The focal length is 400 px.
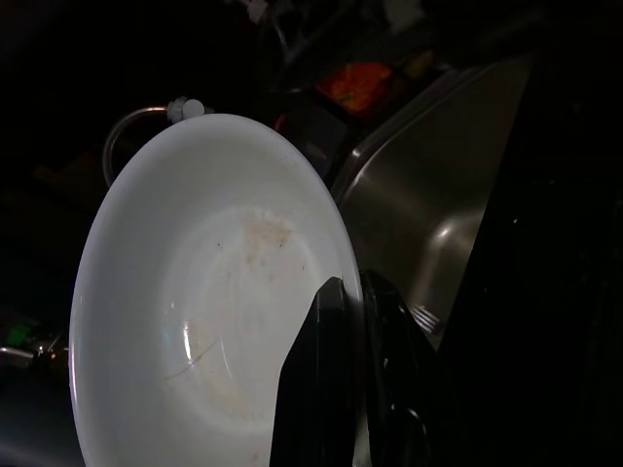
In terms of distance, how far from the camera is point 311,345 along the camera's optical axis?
0.077 metres

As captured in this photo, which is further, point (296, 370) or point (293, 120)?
point (293, 120)

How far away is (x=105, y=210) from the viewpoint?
16.4 centimetres

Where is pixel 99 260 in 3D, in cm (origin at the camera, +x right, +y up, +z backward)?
(-9.2, -1.3, -16.8)

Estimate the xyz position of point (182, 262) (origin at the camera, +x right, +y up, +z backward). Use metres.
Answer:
(-0.060, -0.015, -0.179)

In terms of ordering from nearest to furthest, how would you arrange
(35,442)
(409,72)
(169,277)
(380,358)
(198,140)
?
(380,358)
(198,140)
(169,277)
(35,442)
(409,72)

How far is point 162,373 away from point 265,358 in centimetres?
5.5

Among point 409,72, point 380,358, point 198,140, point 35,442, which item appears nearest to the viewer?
point 380,358

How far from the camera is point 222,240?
169mm

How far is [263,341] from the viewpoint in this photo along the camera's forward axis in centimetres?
15.1

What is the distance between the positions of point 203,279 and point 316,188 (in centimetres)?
9.5

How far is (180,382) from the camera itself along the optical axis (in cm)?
16.9

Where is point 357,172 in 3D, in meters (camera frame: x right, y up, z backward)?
(0.067, 0.086, -0.598)

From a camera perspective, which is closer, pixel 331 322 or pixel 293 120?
pixel 331 322

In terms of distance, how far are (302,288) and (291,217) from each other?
25 millimetres

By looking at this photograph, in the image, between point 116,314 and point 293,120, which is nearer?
point 116,314

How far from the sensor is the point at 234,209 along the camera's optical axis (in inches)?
6.39

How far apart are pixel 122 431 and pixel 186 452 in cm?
2.8

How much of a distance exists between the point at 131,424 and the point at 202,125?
0.122 m

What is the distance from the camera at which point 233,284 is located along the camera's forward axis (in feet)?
0.540

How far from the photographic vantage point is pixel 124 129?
54.6cm

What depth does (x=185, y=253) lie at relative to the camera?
0.178m

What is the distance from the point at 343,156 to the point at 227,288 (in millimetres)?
501
